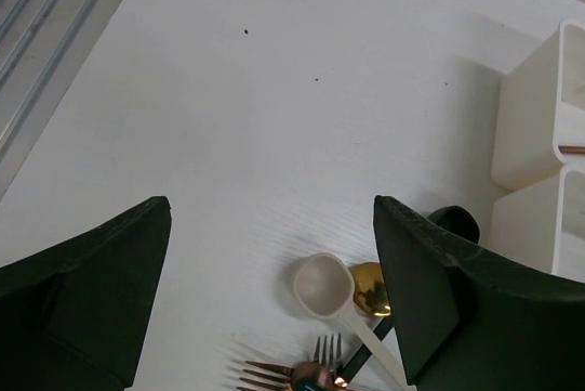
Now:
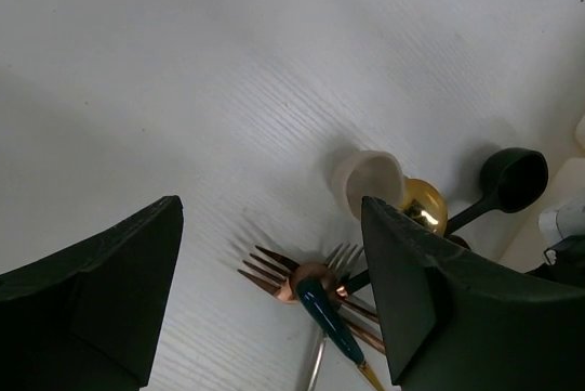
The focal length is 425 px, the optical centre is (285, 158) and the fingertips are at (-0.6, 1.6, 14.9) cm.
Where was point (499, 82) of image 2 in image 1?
[407, 164]
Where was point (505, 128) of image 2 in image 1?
[429, 196]
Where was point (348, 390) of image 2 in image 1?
out of view
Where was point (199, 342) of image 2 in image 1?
out of view
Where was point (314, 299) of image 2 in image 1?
out of view
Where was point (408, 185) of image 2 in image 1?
[360, 271]
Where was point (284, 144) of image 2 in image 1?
[248, 271]
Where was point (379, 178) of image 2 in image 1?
[329, 275]
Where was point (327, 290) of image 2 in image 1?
[324, 384]
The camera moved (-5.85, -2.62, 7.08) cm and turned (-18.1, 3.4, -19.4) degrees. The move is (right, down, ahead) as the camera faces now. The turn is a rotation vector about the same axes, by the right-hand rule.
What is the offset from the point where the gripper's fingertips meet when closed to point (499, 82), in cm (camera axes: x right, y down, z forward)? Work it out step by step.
Same point in image 1: (407, 164)
Lens distortion: small
Corrected for the turn = (407, 164) rotated by (18.1, -3.4, 19.4) degrees = (398, 67)
Parallax in x = 398 - 499 = -101 px
Pixels from centre = 398 - 285 = 113 px
Depth = (focal length * move right - pixels from centre * move ahead) / parallax = (425 * (-5.85) - 113 * 7.08) / (-101) = (-2486.25 - 800.04) / (-101) = -3286.29 / (-101) = 32.5 cm
Right of the camera: about 16.5 cm
Down from the camera: about -5.9 cm
From the fingertips = (right, down, depth) - fingertips = (16.5, -5.9, 32.5) - (-0.6, 1.6, 14.9) = (17.1, -7.5, 17.6) cm
Between the fingers? no
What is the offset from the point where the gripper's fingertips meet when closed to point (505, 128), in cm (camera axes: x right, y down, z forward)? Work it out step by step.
Same point in image 1: (429, 196)
Lens distortion: small
Corrected for the turn = (429, 196) rotated by (18.1, -3.4, 19.4) degrees = (404, 105)
Parallax in x = 404 - 505 = -101 px
Pixels from centre = 404 - 285 = 119 px
Depth = (focal length * move right - pixels from centre * move ahead) / parallax = (425 * (-5.85) - 119 * 7.08) / (-101) = (-2486.25 - 842.52) / (-101) = -3328.77 / (-101) = 33.0 cm
Right of the camera: about 17.3 cm
Down from the camera: about -2.4 cm
From the fingertips = (right, down, depth) - fingertips = (17.3, -2.4, 33.0) - (-0.6, 1.6, 14.9) = (17.9, -4.0, 18.1) cm
Between the fingers? no
